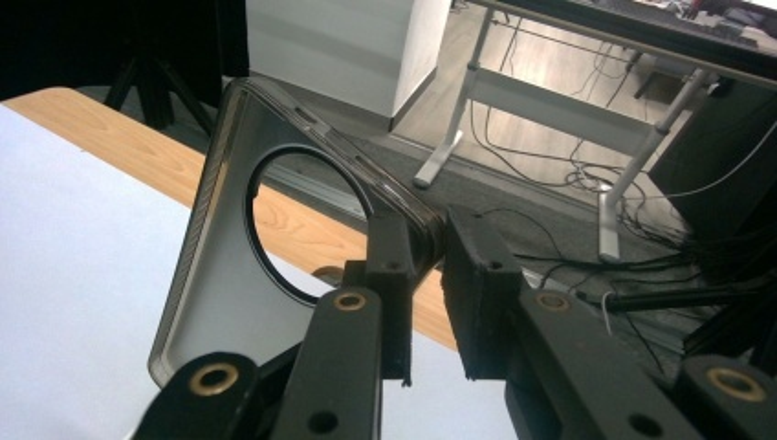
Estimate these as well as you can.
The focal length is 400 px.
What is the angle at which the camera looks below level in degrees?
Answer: 43 degrees.
